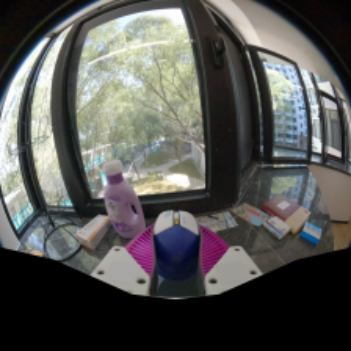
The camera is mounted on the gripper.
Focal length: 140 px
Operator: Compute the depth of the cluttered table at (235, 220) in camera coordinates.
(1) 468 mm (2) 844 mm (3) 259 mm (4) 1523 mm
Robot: 1
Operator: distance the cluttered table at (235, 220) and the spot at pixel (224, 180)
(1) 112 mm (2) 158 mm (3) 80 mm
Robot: 2
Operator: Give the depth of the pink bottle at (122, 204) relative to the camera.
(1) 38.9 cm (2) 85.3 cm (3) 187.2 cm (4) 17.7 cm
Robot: 1
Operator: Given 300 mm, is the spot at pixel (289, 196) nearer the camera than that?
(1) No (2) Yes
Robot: 1
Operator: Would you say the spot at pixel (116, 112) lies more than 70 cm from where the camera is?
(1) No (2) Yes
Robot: 1
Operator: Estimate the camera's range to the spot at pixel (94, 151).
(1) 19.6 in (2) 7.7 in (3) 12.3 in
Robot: 1
